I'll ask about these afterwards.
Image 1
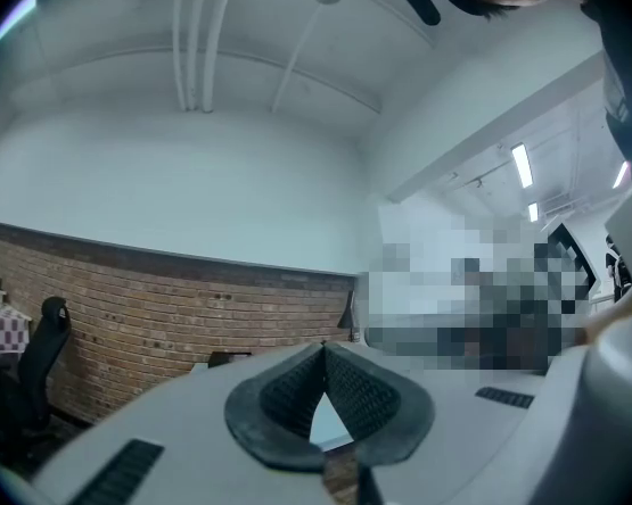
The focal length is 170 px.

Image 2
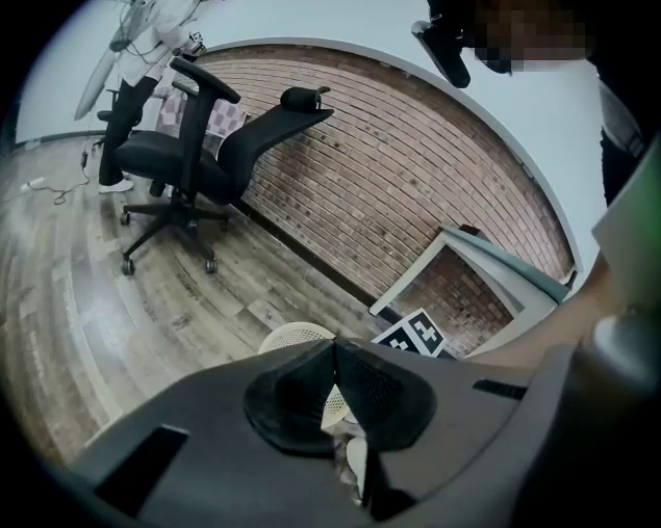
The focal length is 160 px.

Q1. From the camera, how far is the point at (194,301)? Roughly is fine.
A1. Around 51 cm.

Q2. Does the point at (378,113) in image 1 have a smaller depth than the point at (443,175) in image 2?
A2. No.

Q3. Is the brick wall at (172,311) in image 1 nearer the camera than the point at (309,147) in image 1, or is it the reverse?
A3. The brick wall at (172,311) in image 1.

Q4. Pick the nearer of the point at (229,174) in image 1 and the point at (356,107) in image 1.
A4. The point at (229,174) in image 1.

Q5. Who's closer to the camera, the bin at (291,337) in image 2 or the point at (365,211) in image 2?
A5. The bin at (291,337) in image 2.

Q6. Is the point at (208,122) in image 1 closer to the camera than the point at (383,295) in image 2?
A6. No.

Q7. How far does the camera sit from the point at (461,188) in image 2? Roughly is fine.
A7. Around 69 cm.

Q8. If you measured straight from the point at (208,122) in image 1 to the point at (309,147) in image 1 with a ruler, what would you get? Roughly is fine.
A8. Around 97 cm.

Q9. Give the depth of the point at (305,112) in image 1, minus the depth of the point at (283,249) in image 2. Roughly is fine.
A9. 47 cm.

